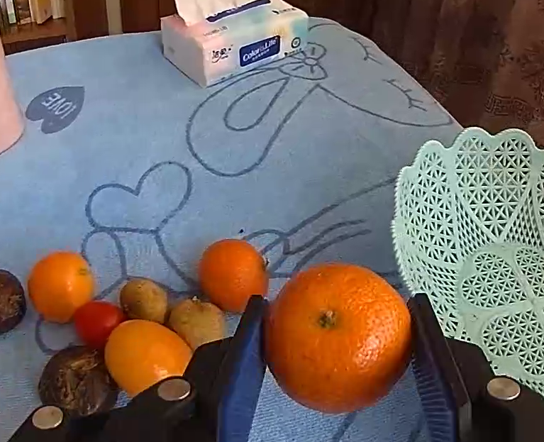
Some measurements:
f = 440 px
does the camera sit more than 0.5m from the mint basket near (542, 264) no
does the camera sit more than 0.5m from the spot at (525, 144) no
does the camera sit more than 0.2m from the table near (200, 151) yes
